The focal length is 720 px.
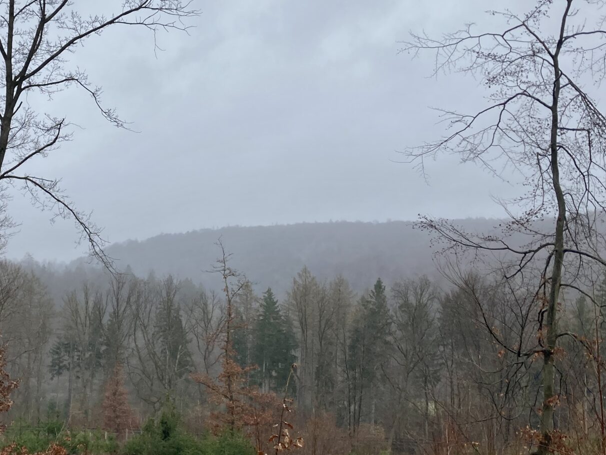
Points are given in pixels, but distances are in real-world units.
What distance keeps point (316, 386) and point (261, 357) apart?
19.2ft

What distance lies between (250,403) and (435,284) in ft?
86.7

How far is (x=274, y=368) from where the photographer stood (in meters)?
56.4

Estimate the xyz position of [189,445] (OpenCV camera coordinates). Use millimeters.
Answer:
(-3077, 5812, 19278)

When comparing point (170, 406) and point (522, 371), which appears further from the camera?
point (170, 406)

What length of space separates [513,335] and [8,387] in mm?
7591

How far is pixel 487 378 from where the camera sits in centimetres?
1154

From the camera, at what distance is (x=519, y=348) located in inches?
329

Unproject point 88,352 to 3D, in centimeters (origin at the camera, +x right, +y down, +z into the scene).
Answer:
(-1739, 1021, 5689)

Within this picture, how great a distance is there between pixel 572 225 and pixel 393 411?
140 feet

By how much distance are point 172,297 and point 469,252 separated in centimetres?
4879

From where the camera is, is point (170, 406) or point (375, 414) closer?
point (170, 406)

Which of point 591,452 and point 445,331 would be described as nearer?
point 591,452

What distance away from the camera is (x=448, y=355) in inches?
1822

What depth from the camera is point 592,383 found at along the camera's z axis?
28.0 feet

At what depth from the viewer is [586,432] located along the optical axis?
4.98 metres

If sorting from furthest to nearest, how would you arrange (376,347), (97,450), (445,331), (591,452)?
(376,347), (445,331), (97,450), (591,452)

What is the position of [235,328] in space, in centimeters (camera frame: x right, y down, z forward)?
(-246, 357, 2547)

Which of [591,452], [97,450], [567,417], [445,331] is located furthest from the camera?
[445,331]

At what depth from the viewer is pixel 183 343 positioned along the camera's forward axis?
2102 inches

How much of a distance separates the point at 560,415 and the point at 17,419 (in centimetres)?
2061

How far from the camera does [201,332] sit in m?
65.3

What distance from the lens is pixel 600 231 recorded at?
9.16 meters
